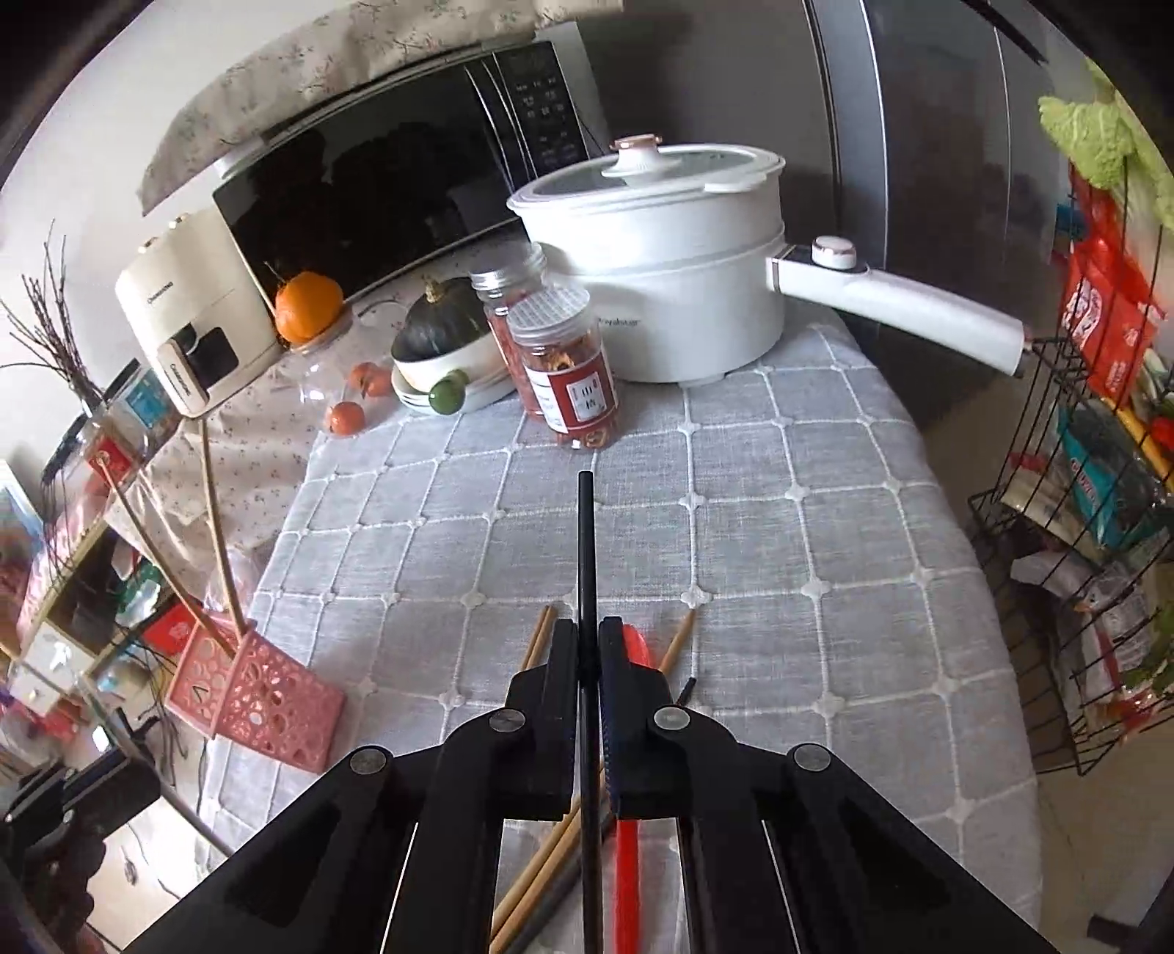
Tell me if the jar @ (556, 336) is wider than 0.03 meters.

Yep

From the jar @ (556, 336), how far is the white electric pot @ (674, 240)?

0.104 meters

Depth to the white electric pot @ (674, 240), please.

0.254 meters

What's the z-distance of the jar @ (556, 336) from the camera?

0.264 meters

